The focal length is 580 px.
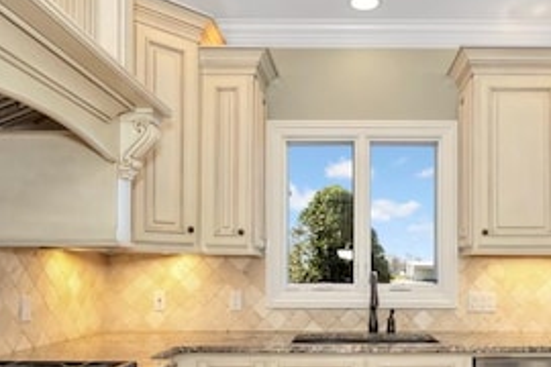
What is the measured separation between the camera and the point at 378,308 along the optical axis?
129 inches

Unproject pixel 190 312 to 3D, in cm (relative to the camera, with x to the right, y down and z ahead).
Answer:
(-48, 76, 341)

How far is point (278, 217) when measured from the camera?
137 inches

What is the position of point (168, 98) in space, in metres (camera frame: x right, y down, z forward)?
(-0.51, -0.40, 3.12)

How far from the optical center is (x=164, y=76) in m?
3.12

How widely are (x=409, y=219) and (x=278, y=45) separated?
1.30m

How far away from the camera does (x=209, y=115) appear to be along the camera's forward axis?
322cm

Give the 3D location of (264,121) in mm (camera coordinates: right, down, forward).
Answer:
(-43, -345, 3519)

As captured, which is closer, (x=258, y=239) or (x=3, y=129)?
(x=3, y=129)

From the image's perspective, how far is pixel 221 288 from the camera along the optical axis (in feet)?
11.2

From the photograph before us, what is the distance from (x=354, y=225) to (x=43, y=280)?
1.67 metres

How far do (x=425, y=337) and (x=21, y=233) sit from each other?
6.44 ft

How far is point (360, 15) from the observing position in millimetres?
3448

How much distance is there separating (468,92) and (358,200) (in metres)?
0.87

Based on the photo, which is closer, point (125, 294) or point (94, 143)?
point (94, 143)

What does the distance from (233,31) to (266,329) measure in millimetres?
1771

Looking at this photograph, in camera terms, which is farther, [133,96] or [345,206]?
[345,206]

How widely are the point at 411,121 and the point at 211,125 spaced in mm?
1168

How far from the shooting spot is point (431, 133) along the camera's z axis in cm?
344

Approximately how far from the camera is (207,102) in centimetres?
324

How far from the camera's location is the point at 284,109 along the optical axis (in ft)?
11.8
